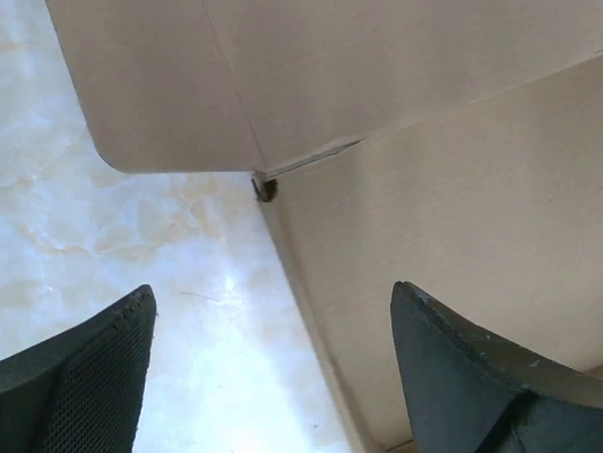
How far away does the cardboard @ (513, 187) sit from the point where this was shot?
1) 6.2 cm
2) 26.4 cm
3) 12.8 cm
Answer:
2
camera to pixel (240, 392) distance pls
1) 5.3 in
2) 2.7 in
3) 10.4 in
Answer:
3
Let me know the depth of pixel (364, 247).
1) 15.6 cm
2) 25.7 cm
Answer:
2
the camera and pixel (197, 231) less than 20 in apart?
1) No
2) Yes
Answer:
2
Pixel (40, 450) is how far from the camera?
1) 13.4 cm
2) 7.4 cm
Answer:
2
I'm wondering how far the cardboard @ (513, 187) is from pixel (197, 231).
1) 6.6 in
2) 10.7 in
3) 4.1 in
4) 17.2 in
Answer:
1
